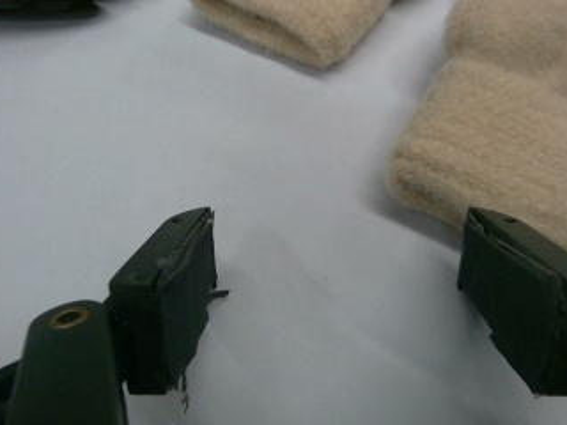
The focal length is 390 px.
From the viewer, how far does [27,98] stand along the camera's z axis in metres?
0.148

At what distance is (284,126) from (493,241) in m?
0.082

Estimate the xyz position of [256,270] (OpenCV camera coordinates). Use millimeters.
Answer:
(-8, 16, 109)

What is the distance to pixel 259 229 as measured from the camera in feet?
0.379

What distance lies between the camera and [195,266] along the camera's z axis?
7.7 cm

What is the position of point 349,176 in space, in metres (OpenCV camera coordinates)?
(0.022, -0.012, 0.123)

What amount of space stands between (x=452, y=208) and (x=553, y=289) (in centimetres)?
4.5

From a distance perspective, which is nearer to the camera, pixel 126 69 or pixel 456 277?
pixel 456 277

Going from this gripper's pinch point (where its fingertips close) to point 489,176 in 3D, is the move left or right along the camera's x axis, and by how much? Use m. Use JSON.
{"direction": "right", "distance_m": 0.039}

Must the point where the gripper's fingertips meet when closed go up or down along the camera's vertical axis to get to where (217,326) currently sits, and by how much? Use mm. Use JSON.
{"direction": "down", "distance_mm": 23}

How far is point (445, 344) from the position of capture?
9.6 centimetres

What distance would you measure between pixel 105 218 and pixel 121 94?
0.053m

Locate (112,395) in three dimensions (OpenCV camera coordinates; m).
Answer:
(-0.021, 0.022, 0.048)

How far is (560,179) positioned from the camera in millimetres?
97

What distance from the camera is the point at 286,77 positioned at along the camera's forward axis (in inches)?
5.81

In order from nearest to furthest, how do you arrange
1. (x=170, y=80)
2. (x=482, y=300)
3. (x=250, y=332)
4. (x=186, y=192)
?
1. (x=482, y=300)
2. (x=250, y=332)
3. (x=186, y=192)
4. (x=170, y=80)

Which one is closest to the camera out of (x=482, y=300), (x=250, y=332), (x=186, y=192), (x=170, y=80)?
(x=482, y=300)

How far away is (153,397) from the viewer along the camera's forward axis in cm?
9.3

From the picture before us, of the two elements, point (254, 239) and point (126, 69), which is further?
point (126, 69)

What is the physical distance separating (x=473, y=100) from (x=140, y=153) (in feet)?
0.349

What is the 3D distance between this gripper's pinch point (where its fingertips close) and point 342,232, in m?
0.003

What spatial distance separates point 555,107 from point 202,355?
12.0 centimetres

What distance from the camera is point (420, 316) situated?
10.0 cm

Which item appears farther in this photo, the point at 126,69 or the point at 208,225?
the point at 126,69

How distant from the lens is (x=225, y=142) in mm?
133

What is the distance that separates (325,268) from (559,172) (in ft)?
0.222

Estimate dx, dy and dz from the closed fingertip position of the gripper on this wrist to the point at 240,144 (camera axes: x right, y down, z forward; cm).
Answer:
(-3.0, -3.0, 2.0)
